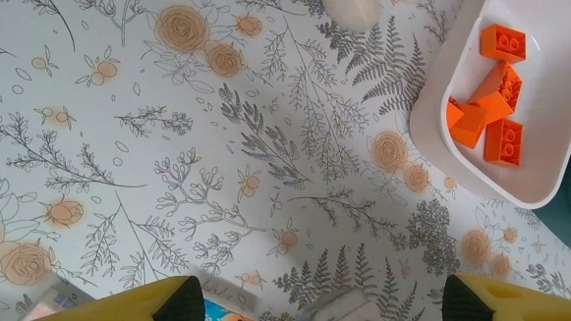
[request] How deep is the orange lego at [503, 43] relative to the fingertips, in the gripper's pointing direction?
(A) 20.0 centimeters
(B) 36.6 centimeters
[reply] (B) 36.6 centimeters
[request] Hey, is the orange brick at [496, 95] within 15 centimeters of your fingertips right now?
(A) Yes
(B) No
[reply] (B) No
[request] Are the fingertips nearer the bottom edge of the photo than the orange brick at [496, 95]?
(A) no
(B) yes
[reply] (B) yes
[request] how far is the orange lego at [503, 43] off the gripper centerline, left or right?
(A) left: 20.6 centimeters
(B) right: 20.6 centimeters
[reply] (B) right: 20.6 centimeters
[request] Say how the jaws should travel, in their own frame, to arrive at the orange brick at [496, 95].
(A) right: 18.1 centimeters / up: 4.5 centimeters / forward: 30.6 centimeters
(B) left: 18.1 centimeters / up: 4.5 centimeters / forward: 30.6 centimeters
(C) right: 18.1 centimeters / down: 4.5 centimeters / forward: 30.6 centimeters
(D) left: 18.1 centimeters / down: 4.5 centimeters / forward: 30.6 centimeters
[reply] (C) right: 18.1 centimeters / down: 4.5 centimeters / forward: 30.6 centimeters
